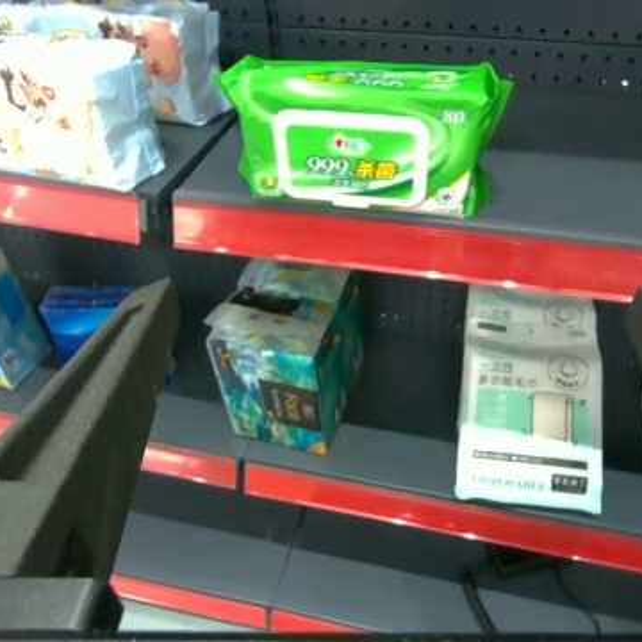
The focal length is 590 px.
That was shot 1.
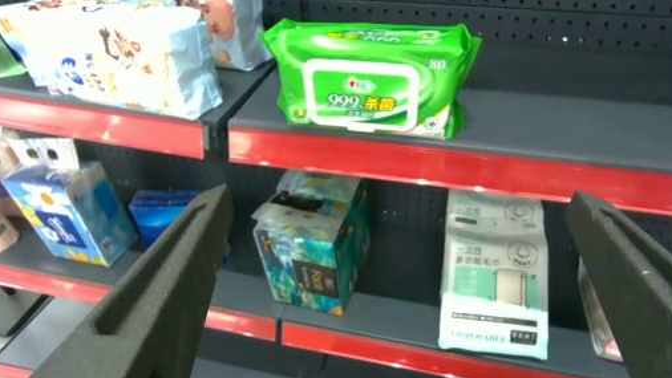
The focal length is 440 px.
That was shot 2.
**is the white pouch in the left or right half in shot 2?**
right

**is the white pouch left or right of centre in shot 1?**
right

